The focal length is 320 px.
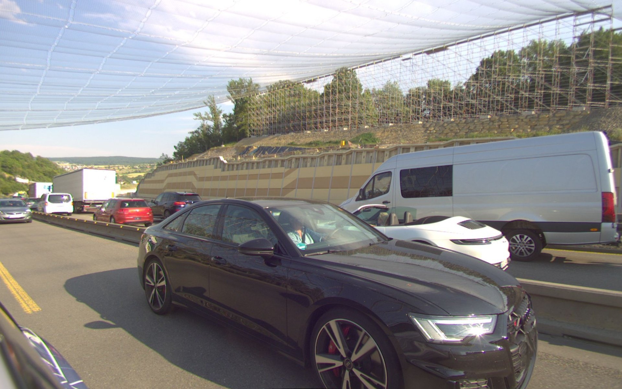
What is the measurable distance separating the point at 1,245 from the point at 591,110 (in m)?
74.8

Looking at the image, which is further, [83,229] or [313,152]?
[313,152]

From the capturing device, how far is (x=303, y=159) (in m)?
75.7

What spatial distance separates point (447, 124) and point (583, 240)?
236ft

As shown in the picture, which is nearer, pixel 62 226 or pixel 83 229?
pixel 83 229

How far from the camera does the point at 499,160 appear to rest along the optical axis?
290 inches

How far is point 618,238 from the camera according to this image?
599cm

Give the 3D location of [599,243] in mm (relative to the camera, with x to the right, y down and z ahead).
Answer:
(5617, 937, 6200)

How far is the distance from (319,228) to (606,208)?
5805mm

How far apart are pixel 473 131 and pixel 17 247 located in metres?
72.1

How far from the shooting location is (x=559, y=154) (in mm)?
6688

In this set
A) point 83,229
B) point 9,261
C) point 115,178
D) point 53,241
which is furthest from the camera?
point 115,178

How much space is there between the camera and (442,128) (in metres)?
71.3

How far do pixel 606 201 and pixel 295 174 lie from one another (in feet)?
232

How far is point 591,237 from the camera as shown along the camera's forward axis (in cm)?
628

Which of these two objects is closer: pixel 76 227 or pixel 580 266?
pixel 580 266

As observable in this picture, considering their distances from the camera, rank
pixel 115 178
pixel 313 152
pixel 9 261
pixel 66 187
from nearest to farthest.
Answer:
1. pixel 9 261
2. pixel 115 178
3. pixel 66 187
4. pixel 313 152

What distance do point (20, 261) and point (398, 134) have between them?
252 feet

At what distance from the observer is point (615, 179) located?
609 centimetres

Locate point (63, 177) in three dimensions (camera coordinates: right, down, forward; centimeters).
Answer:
(-2577, -160, 3440)

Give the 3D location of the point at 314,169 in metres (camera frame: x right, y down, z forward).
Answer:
(1.85, -5.15, 72.47)

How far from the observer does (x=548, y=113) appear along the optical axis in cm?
5907

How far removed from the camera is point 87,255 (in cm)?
820
